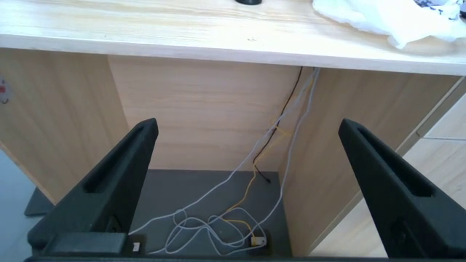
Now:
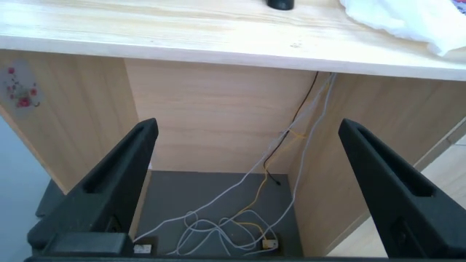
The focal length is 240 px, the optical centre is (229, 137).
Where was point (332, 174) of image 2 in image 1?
[316, 170]
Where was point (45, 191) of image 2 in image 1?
[34, 191]
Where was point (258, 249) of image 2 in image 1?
[247, 247]
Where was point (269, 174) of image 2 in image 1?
[258, 171]
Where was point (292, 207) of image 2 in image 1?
[280, 204]
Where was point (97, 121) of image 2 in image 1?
[78, 119]
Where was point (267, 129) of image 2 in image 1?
[255, 127]
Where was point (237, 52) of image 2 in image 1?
[192, 45]
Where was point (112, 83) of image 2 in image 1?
[95, 81]
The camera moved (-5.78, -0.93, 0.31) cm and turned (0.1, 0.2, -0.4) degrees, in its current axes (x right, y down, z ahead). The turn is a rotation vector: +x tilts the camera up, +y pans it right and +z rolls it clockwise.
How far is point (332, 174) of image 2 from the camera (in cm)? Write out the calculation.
Match in image 1: (316, 170)
Lens distortion: small
Corrected for the turn = (316, 170) rotated by (-0.1, -0.2, 0.4) degrees = (315, 171)
Parallax in x = 315 - 332 = -17 px
Pixels from centre = 315 - 229 = 86 px
Depth = (focal length * move right - pixels from centre * move ahead) / parallax = (240 * (-5.78) - 86 * 0.31) / (-17) = (-1387.2 - 26.66) / (-17) = -1413.86 / (-17) = 83.2 cm
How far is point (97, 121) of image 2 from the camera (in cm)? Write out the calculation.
Match in image 1: (78, 119)
Lens distortion: small
Corrected for the turn = (78, 119) rotated by (-0.1, -0.2, 0.4) degrees = (77, 118)
Parallax in x = 77 - 97 = -20 px
Pixels from centre = 77 - 229 = -152 px
Depth = (focal length * move right - pixels from centre * move ahead) / parallax = (240 * (-5.78) - (-152) * 0.31) / (-20) = (-1387.2 - (-47.12)) / (-20) = -1340.08 / (-20) = 67.0 cm
